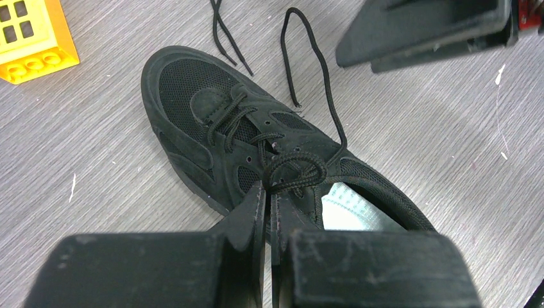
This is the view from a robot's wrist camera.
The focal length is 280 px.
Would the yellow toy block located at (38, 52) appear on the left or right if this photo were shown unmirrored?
left
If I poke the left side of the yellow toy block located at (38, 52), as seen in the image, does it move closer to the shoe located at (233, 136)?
yes
